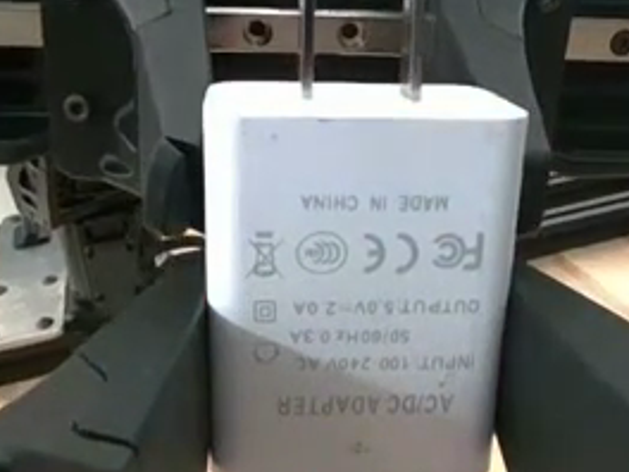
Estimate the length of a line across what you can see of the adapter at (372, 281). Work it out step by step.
Real size ~ 3.6 cm
Opposite edges: (206, 281), (511, 281)
Size in the image = 511 - 206 = 305 px
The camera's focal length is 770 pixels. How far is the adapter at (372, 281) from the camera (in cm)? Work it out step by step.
Distance = focal length * real size / size in the image = 770 * 3.6 / 305 = 9.1 cm
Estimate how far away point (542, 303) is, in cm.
8.8
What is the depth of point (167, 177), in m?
0.100
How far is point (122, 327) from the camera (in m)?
0.081
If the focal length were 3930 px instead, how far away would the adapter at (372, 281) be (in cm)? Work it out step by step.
Distance = focal length * real size / size in the image = 3930 * 3.6 / 305 = 46.4 cm
